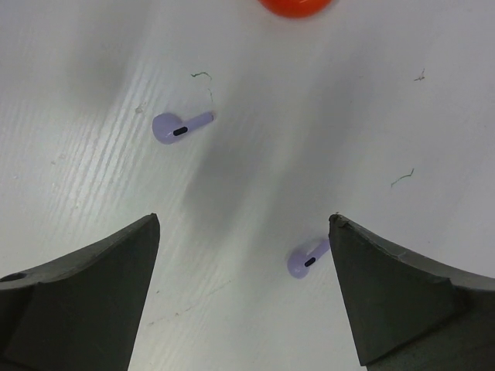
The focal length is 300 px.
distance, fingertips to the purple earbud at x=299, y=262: 0.059 m
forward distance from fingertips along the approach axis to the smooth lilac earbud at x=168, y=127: 0.044 m
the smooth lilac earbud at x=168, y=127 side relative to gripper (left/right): left
